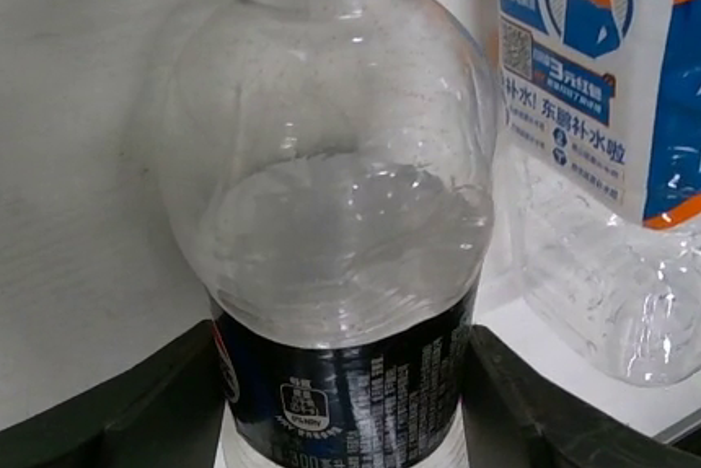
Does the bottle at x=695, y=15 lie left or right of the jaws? right
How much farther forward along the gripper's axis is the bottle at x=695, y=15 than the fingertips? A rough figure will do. approx. 11 mm
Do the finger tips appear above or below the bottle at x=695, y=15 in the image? below
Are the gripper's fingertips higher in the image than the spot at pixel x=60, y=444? yes
